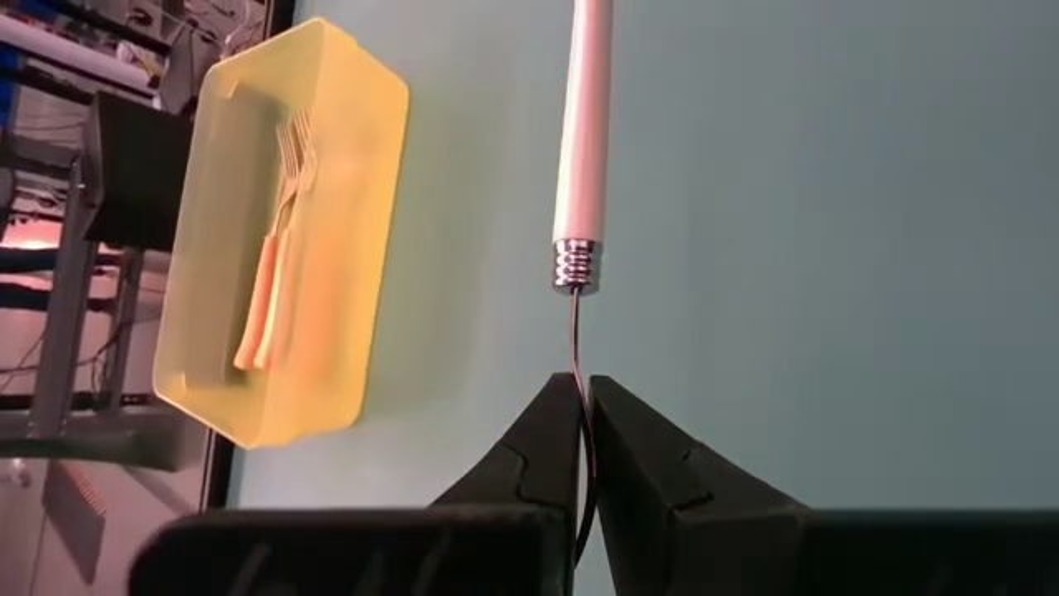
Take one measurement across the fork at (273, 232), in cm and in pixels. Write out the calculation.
Physical size ≈ 19.1 cm
Edge pixels: (248, 370), (292, 133)
Size in pixels = √((292 - 248)² + (370 - 133)²) = 241 px
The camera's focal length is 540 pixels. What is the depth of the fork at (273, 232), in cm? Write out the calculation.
Depth = focal length × physical size / size in pixels = 540 × 19.1 / 241 = 42.8 cm
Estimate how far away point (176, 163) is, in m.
2.221
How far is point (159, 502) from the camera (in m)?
2.634
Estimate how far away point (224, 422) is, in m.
0.325
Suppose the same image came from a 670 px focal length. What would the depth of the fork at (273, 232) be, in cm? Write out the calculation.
Depth = focal length × physical size / size in pixels = 670 × 19.1 / 241 = 53.1 cm
